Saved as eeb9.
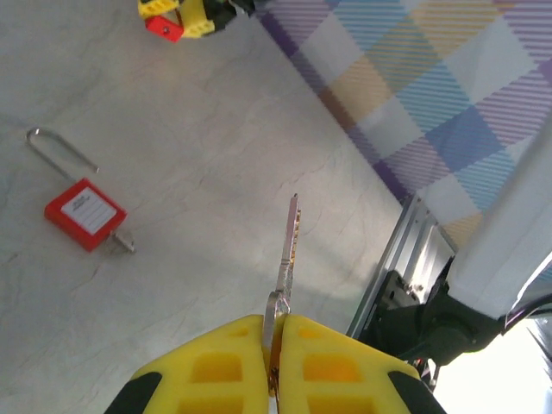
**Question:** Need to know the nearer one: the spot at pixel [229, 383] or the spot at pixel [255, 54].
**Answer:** spot at pixel [229, 383]

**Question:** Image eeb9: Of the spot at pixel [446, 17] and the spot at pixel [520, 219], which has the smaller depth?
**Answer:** spot at pixel [520, 219]

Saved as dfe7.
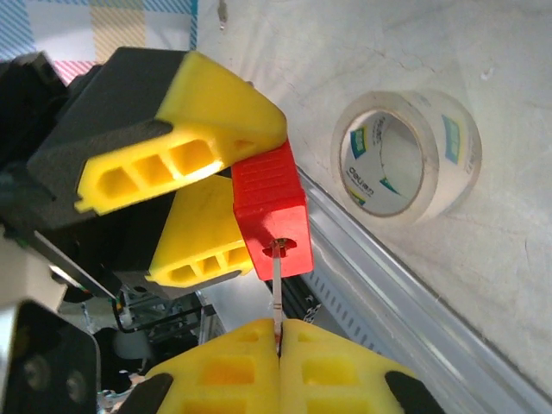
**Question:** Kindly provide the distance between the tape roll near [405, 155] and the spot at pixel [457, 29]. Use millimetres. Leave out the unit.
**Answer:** 95

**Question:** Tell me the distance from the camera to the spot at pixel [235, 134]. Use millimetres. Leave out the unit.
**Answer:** 98

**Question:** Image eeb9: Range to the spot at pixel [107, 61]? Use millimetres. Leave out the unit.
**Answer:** 351

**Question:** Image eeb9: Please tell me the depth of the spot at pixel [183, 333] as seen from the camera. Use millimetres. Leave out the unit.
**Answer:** 290

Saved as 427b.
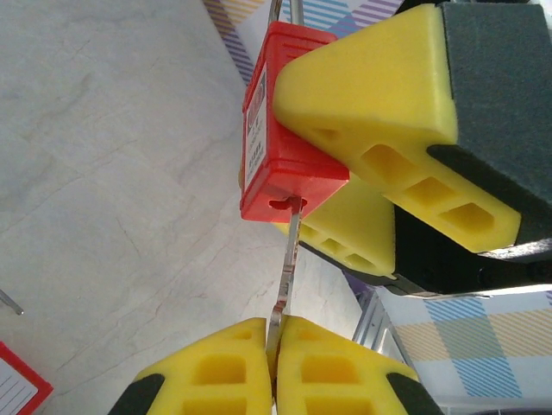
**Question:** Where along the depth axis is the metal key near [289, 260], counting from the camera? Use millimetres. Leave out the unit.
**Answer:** 90

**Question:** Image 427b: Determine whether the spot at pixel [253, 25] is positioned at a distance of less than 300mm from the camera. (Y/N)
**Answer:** N.

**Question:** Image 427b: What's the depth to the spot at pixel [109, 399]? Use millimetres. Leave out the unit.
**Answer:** 246

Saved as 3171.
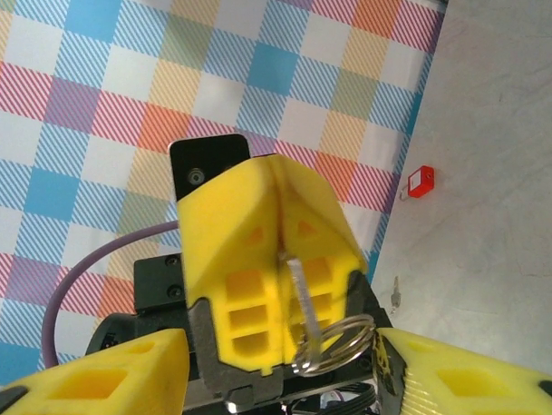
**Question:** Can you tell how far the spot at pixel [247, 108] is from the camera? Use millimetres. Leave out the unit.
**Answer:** 716

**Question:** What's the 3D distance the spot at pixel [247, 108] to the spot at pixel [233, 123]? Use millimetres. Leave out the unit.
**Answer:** 41

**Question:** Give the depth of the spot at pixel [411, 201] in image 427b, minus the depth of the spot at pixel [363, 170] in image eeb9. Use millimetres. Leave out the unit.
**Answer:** -491

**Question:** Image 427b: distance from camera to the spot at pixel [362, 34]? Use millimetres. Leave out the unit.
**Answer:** 74

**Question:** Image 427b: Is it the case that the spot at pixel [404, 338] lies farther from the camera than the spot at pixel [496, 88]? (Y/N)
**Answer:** Y.

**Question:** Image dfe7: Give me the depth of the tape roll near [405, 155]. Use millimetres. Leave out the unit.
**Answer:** 279

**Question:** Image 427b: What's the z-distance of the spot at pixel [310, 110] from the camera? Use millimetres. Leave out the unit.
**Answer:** 72

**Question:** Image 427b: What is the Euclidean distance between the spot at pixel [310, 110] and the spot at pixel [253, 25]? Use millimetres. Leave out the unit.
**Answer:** 551

